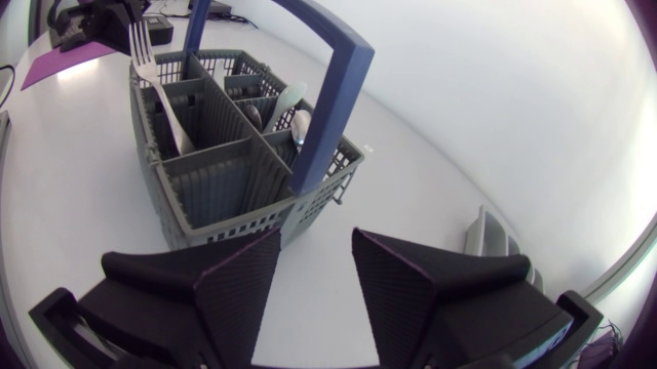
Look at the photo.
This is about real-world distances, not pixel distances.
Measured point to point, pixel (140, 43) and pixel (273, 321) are 0.323 m apart.
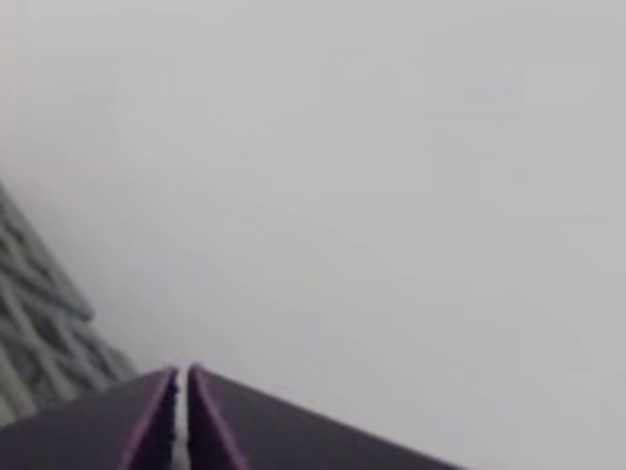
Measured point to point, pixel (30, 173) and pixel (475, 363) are 0.175 m apart.
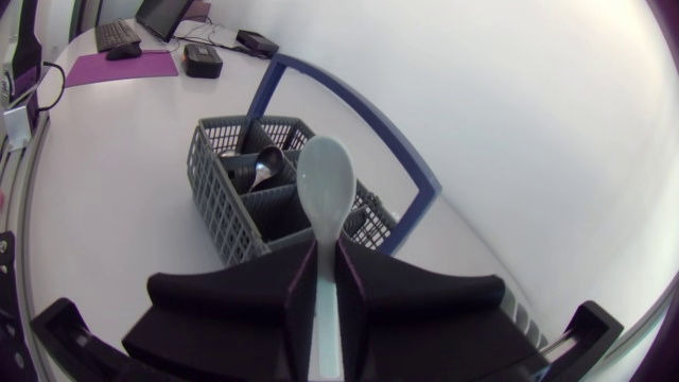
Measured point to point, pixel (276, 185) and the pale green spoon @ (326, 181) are 0.169 m apart.
